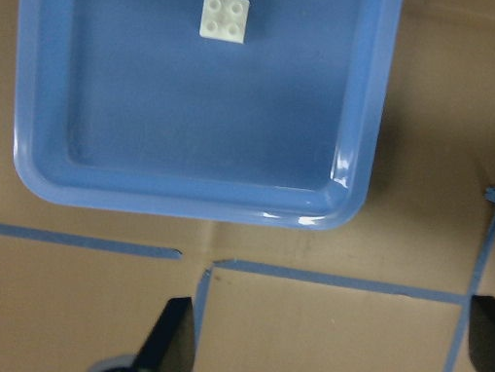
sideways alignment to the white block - left 70 mm
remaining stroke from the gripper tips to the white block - 208 mm
